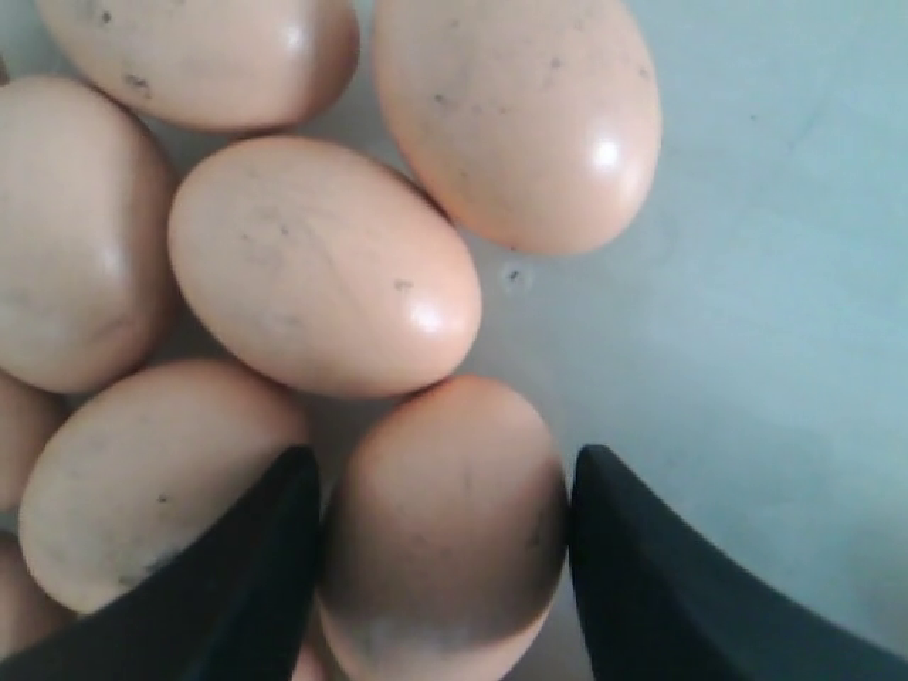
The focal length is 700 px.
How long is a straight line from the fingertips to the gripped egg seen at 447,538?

0.9 in.

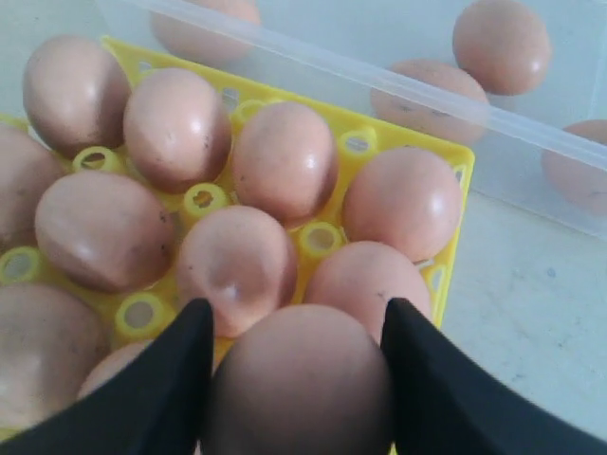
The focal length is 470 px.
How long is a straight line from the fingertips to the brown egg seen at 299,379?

1.2 in.

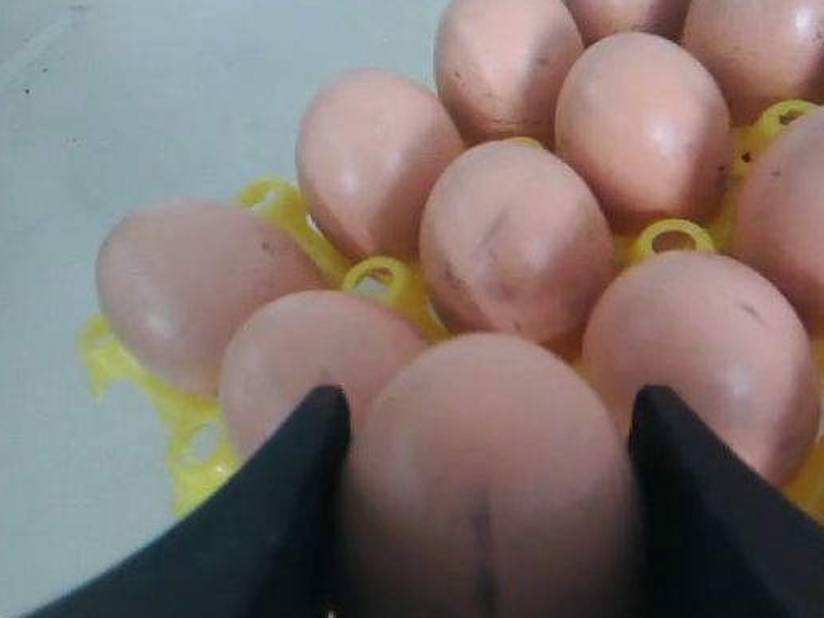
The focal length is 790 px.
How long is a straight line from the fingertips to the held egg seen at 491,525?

1.5 in.

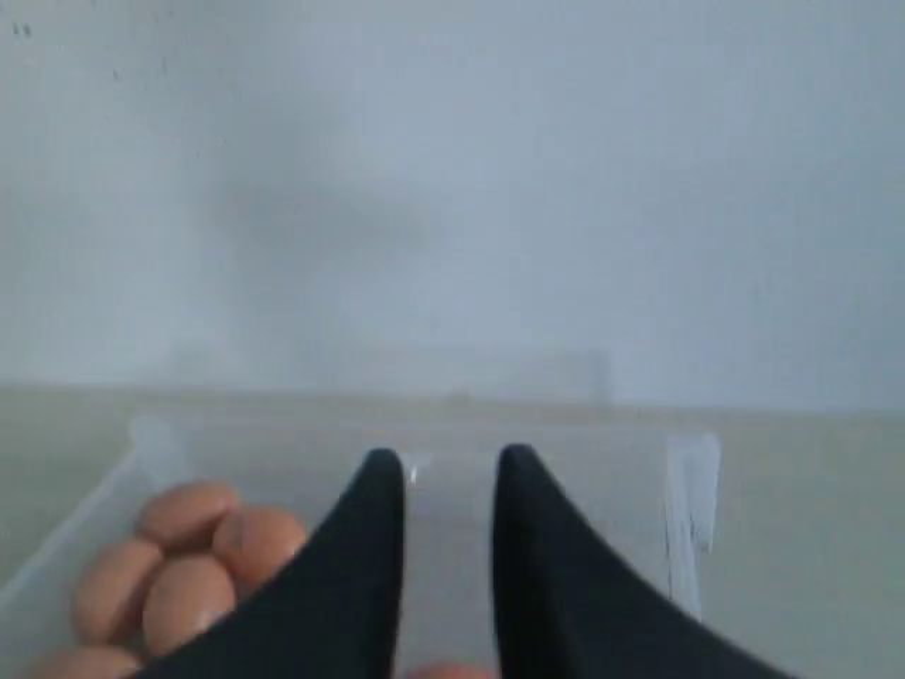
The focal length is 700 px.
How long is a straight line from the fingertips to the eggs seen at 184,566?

11.1 in.

